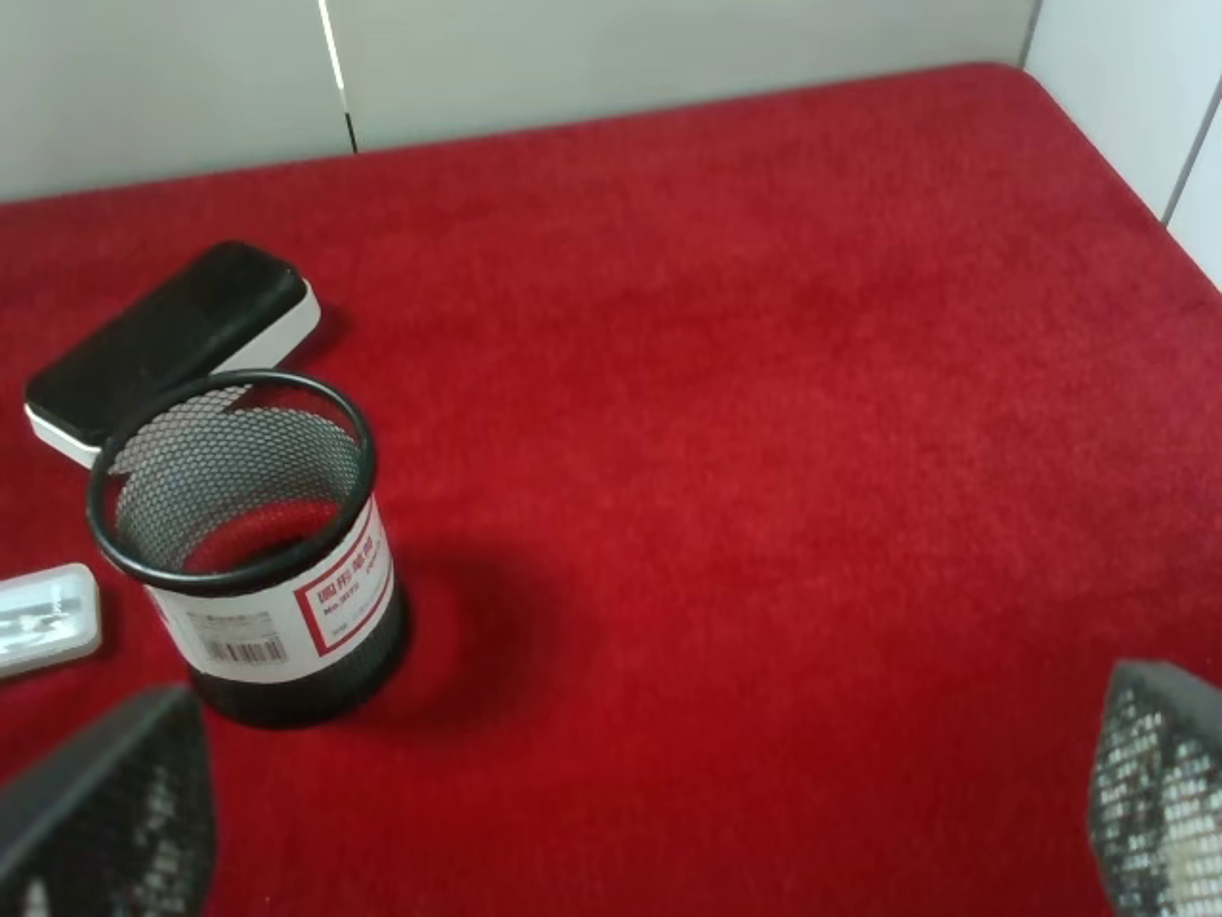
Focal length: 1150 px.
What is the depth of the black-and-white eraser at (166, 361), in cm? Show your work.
Real size ≈ 12.9 cm
Endpoints: (50, 446), (295, 268)
Apparent size = sqrt((295 - 50)^2 + (446 - 268)^2) = 303 px
Depth = focal length * real size / apparent size = 1150 * 12.9 / 303 = 49.0 cm
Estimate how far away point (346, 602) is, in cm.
38.0
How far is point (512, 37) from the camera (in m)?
0.627
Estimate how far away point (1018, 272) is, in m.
0.557
